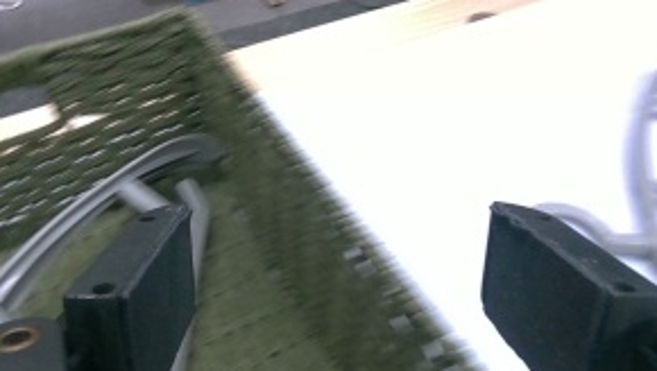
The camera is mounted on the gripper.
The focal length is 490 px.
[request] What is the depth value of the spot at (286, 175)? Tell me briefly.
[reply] The spot at (286, 175) is at a depth of 9.0 inches.
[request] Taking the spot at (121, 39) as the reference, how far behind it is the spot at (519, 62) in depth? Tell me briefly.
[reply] The front-to-back separation from the spot at (121, 39) back to the spot at (519, 62) is 8.0 inches.
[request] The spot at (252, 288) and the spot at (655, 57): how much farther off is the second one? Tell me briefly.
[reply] Relative to the spot at (252, 288), the spot at (655, 57) is further back by 8.0 inches.
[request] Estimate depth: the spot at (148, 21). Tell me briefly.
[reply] The spot at (148, 21) appears at a camera distance of 10.9 inches.
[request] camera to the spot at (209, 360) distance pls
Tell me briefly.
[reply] The spot at (209, 360) appears at a camera distance of 10.2 inches.
